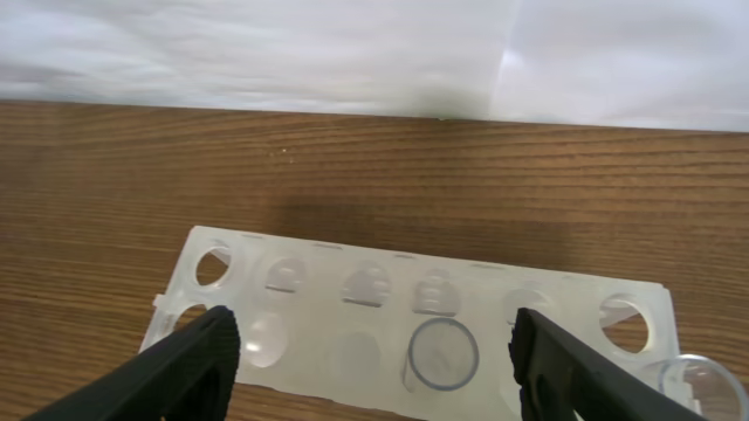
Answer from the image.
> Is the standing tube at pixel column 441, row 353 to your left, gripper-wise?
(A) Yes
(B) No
(B)
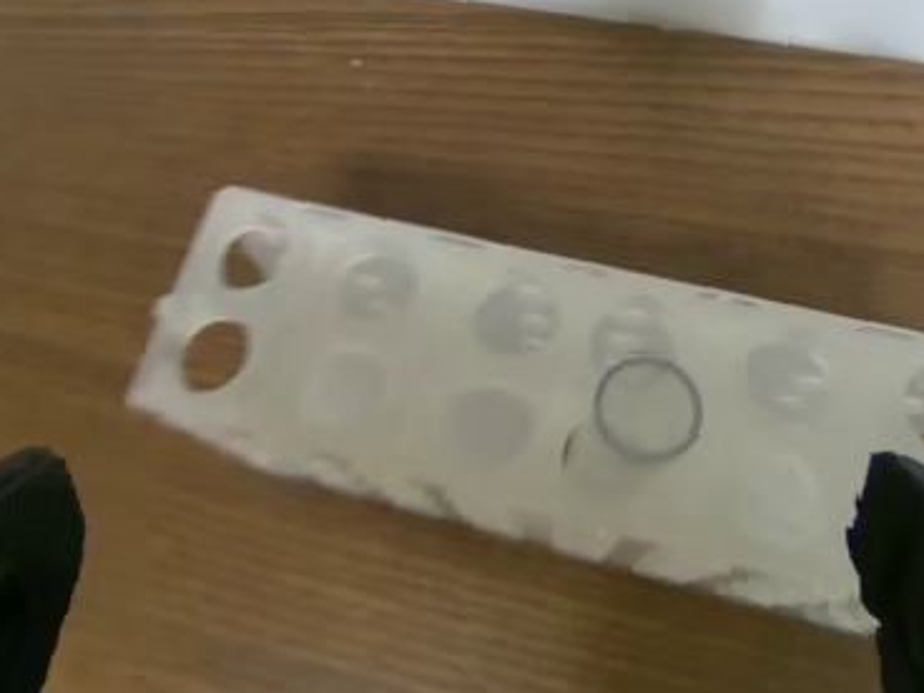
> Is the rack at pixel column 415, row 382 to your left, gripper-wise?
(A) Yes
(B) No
(A)
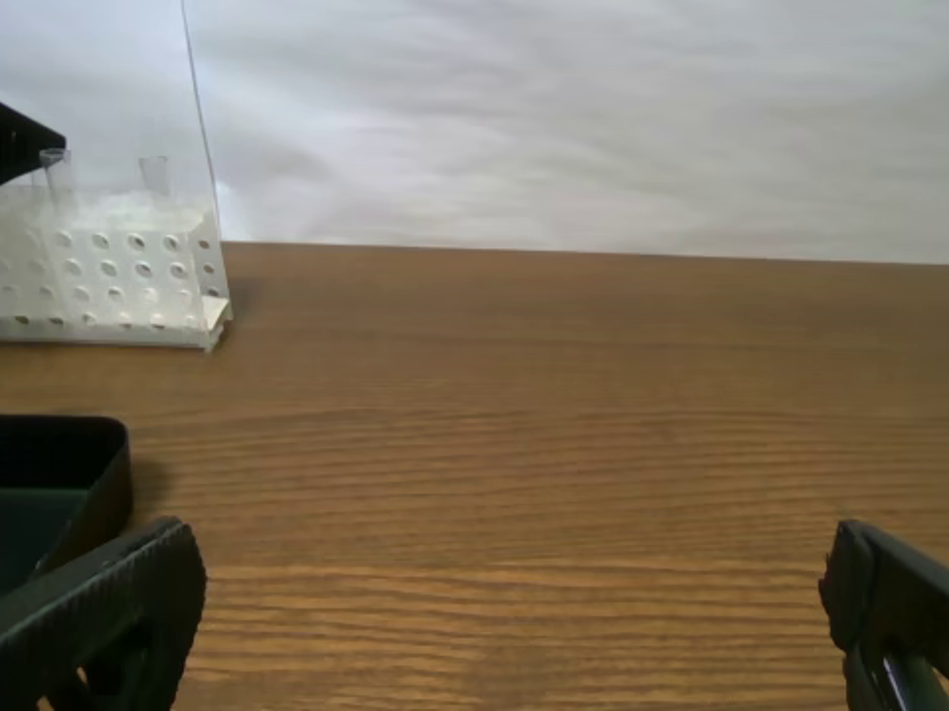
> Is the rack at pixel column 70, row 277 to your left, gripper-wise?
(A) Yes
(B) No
(A)
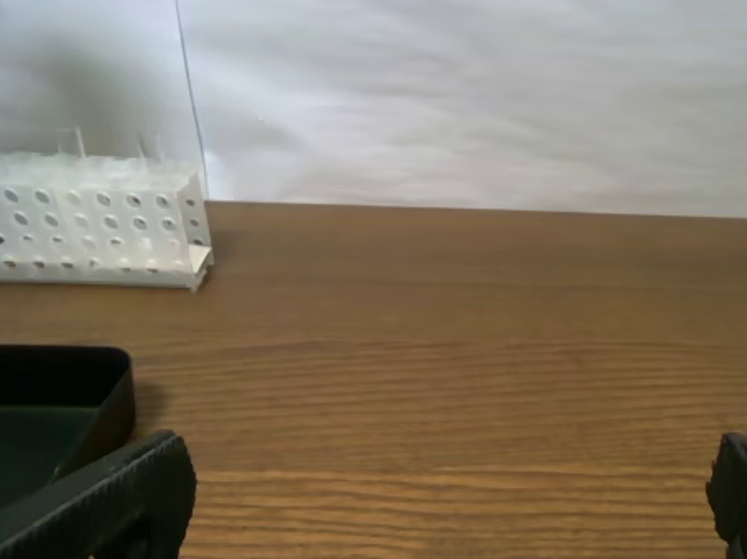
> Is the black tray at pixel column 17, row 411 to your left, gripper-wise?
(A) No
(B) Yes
(B)
